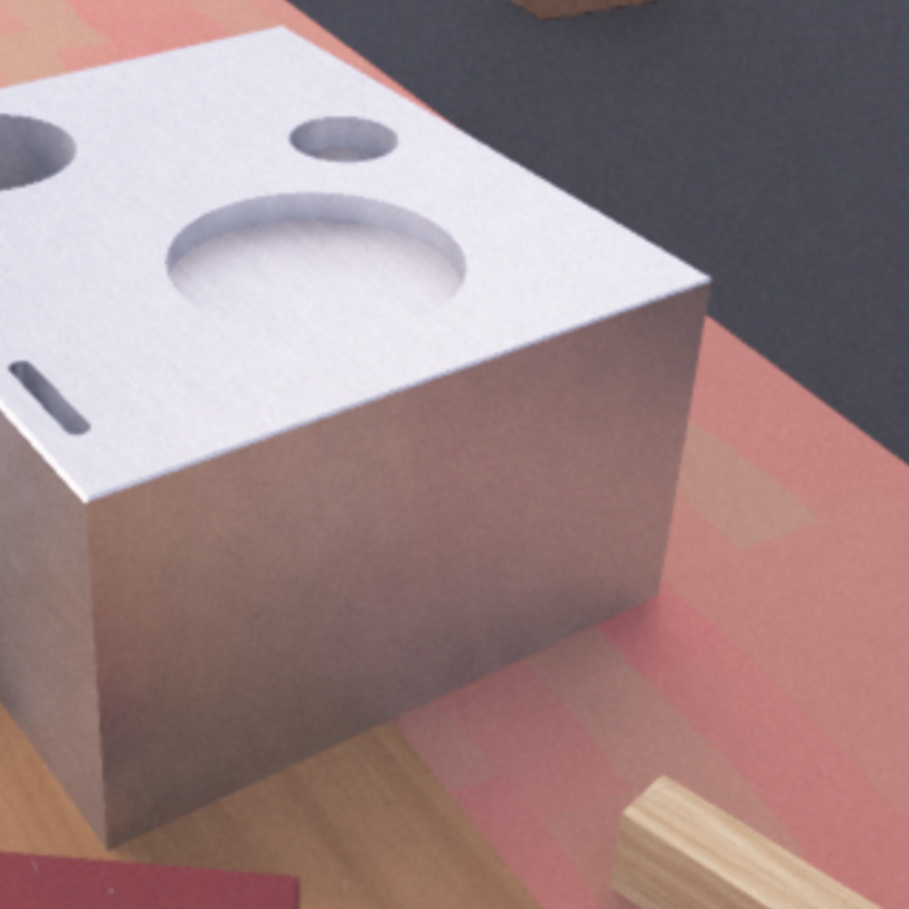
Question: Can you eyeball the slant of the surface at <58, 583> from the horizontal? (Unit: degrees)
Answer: 90 deg.

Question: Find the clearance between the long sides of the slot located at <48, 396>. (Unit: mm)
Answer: 4 mm.

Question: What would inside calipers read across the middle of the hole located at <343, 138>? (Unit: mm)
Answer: 23 mm.

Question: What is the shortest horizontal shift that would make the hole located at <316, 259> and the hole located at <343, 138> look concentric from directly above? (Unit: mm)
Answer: 52 mm.

